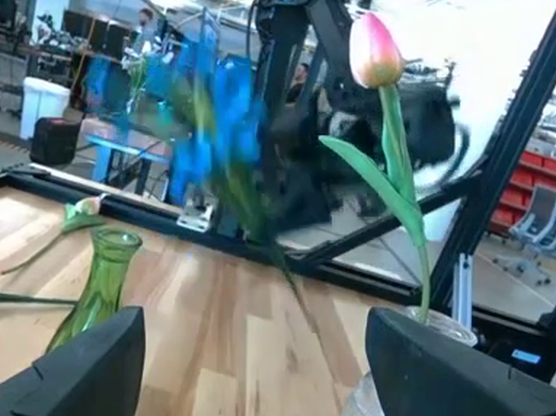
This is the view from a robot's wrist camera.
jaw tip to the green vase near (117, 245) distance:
9.6in.
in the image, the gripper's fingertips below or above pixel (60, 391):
Above.
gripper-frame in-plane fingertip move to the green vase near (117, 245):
Left 3.3in and down 2.2in.
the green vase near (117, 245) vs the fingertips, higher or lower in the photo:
Higher.
